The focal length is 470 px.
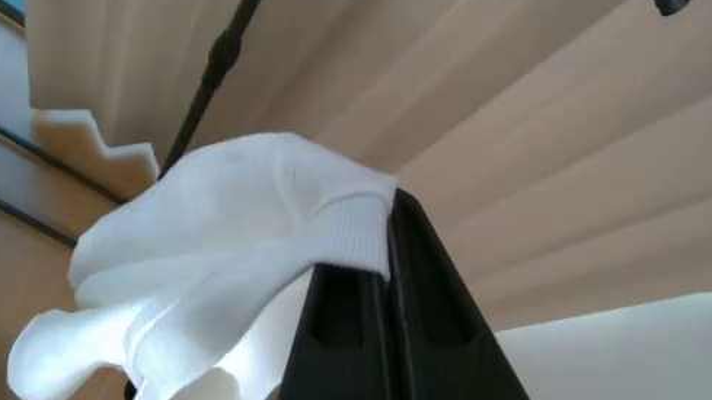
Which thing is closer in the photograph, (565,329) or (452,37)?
(452,37)

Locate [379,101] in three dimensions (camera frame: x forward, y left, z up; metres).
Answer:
(0.903, -0.042, 0.186)

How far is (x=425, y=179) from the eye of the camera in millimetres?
1015

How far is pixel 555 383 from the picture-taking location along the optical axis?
112.2 cm

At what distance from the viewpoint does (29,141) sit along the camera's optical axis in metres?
1.189

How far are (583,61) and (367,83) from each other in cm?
35.4

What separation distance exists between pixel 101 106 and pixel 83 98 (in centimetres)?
7.5

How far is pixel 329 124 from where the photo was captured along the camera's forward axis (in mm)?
991

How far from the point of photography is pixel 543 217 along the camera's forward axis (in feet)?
3.239

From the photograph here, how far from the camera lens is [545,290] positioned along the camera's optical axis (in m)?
1.173

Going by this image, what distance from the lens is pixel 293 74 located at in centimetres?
95.8

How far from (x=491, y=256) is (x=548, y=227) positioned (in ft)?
0.628

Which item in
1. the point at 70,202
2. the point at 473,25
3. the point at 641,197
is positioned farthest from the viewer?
the point at 70,202

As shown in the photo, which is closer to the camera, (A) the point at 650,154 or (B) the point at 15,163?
(A) the point at 650,154

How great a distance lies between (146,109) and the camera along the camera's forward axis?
1223mm

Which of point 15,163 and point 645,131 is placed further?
point 15,163

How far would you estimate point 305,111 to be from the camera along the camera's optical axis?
1008mm

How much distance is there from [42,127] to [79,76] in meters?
0.178

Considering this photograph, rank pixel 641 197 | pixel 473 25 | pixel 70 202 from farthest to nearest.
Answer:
pixel 70 202 > pixel 641 197 > pixel 473 25

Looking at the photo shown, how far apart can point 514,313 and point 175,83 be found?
1060 millimetres

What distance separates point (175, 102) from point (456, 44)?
2.422ft

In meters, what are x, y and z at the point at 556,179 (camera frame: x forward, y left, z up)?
(0.889, -0.369, 0.037)

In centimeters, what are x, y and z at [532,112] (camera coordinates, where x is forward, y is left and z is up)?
(79.0, -28.7, 14.3)
